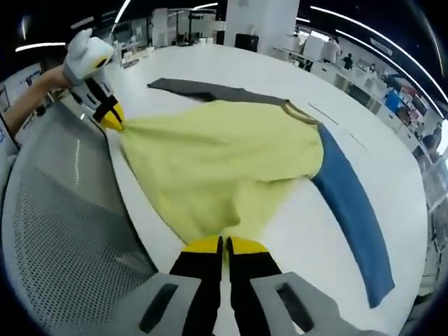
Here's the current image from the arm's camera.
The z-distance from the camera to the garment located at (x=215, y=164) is 9.5 inches.
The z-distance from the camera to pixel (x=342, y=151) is 12.2 inches.
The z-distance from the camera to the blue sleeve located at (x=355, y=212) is 7.9 inches.
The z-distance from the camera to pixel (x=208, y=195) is 8.2 inches.
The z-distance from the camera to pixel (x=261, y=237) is 7.2 inches.
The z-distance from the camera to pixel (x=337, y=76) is 60.4 inches.
